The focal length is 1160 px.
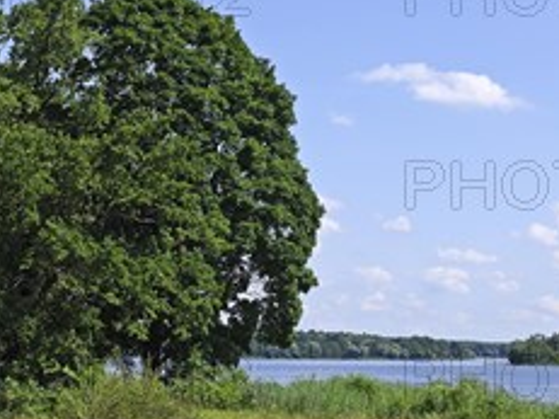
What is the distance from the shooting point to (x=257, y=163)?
4648 cm

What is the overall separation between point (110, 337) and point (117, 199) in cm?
529

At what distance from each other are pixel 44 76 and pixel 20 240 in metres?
7.34

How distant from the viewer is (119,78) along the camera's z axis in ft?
149

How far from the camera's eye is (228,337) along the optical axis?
152ft

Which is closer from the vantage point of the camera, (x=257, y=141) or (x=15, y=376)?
(x=15, y=376)

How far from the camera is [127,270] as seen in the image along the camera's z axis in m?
39.6

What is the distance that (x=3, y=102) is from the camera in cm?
4159

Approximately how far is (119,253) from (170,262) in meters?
2.14

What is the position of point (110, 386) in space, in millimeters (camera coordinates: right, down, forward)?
(-2710, 2828, 18353)

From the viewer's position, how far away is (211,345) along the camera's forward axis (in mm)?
45655

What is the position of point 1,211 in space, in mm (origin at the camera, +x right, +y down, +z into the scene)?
(-9645, 69, 39570)

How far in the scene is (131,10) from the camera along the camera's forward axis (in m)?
46.1

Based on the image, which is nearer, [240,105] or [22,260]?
[22,260]

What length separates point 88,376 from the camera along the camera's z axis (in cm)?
1931

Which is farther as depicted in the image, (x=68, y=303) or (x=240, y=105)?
(x=240, y=105)

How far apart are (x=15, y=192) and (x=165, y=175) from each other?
18.4 ft

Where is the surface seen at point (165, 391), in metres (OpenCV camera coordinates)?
(-1.90, 3.03, 19.22)

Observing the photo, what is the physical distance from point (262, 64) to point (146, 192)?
40.9ft

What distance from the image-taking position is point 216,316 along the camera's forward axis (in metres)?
45.2

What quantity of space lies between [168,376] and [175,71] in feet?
39.4
